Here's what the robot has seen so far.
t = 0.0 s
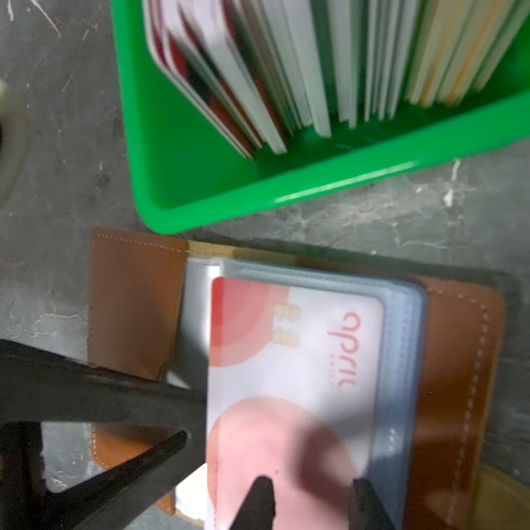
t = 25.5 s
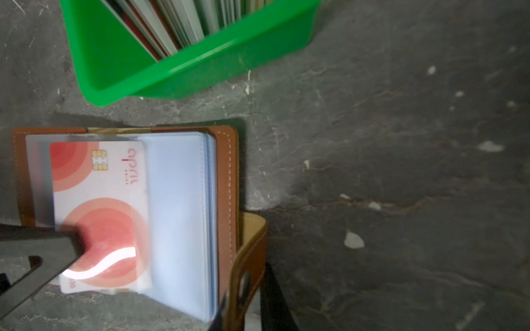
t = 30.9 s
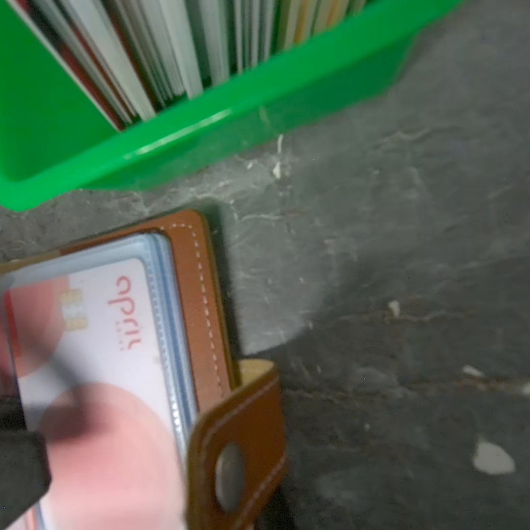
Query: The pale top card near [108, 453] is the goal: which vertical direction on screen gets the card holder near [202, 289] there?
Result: down
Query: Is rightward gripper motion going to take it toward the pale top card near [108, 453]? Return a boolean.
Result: False
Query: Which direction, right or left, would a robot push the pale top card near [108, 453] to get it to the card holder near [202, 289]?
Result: right
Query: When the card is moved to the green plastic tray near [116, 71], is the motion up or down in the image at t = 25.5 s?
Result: up
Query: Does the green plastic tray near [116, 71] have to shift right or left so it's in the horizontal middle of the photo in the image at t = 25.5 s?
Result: right
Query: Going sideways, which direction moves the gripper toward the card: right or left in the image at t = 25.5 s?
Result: left
